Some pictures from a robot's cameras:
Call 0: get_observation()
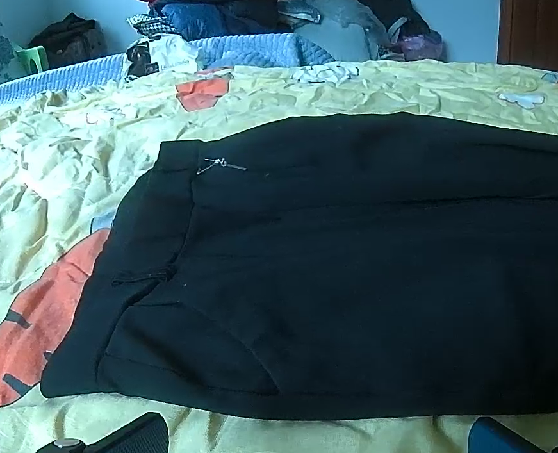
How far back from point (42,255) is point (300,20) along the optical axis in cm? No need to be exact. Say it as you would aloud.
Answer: One hundred fifty-eight centimetres.
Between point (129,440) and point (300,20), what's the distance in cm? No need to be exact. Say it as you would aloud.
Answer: Two hundred five centimetres.
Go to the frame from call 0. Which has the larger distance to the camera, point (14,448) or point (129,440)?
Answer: Point (14,448).
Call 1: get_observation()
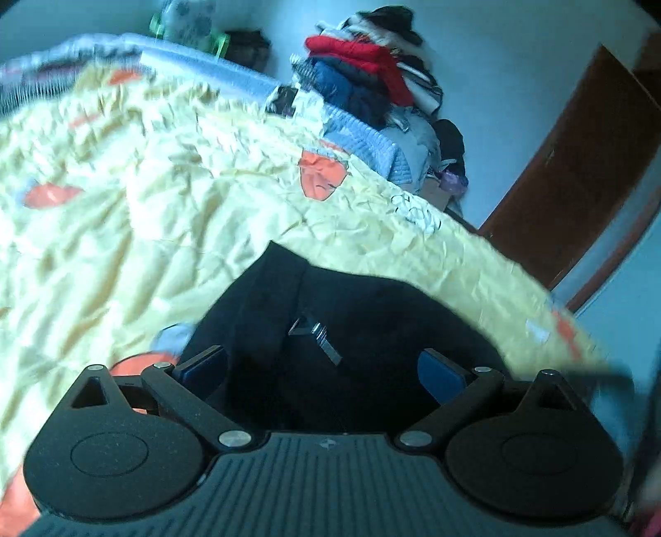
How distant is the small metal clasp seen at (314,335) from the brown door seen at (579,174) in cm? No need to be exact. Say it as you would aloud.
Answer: Two hundred fifty-four centimetres.
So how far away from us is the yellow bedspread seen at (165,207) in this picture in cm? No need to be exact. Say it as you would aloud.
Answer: Twenty-six centimetres.
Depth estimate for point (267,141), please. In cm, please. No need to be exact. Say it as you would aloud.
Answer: Forty-eight centimetres.
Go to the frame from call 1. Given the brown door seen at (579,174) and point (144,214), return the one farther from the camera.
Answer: The brown door seen at (579,174).
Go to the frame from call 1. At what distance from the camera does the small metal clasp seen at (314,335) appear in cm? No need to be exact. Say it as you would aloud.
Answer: Twenty-three centimetres.
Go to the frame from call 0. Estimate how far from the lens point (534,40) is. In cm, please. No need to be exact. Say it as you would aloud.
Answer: Two hundred fifteen centimetres.
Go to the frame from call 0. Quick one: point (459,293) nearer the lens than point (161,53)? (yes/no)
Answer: Yes.
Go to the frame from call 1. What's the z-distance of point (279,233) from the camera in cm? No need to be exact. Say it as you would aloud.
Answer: Thirty-two centimetres.
